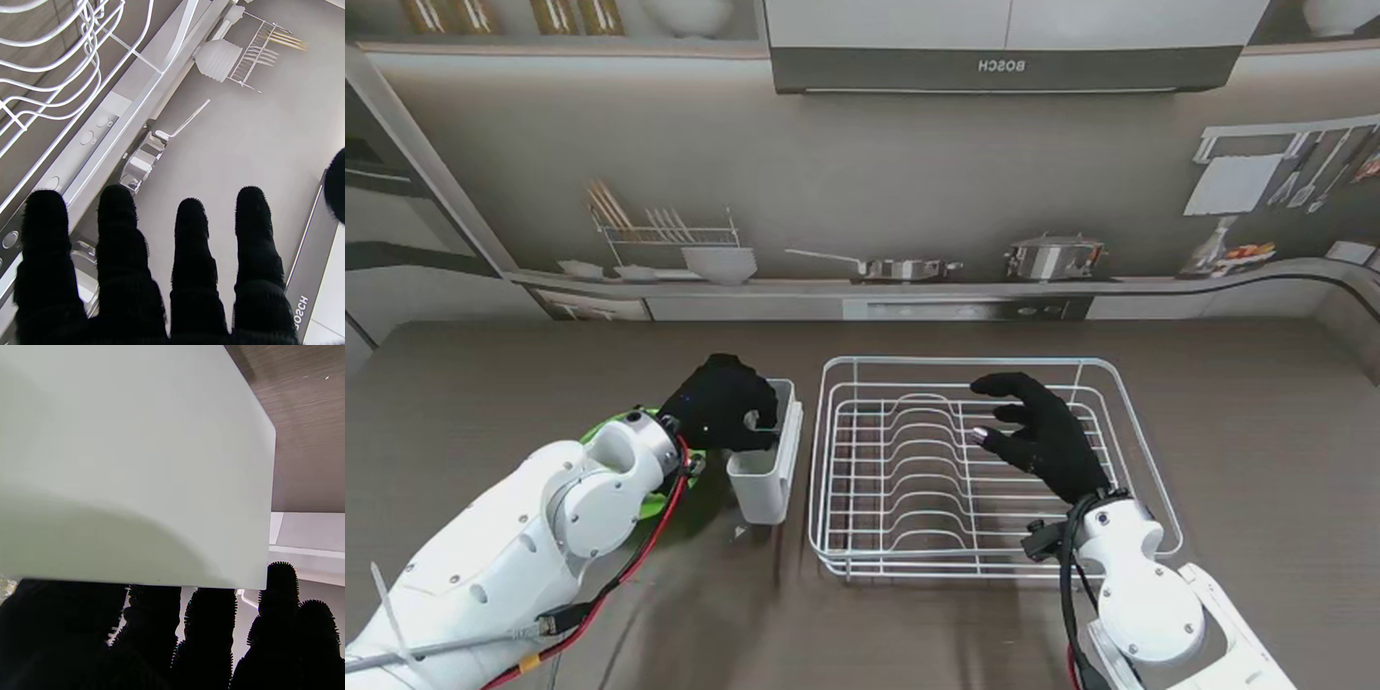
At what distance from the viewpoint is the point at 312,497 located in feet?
1.055

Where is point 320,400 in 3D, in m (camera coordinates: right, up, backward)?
(0.099, 0.078, -0.168)

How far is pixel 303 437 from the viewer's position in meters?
0.210

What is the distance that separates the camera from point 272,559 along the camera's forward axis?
0.383 metres

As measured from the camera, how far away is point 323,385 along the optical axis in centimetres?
15.7

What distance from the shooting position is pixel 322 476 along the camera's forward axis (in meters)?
0.265

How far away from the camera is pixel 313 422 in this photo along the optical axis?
7.50 inches

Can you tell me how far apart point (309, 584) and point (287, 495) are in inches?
4.83

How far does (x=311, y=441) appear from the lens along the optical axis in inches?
8.38

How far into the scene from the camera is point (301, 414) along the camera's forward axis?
0.186 meters

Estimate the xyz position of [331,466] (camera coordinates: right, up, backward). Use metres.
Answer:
(0.153, 0.050, -0.241)

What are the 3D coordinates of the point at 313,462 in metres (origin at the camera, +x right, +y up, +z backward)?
(0.137, 0.053, -0.243)

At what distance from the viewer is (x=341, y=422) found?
0.594ft
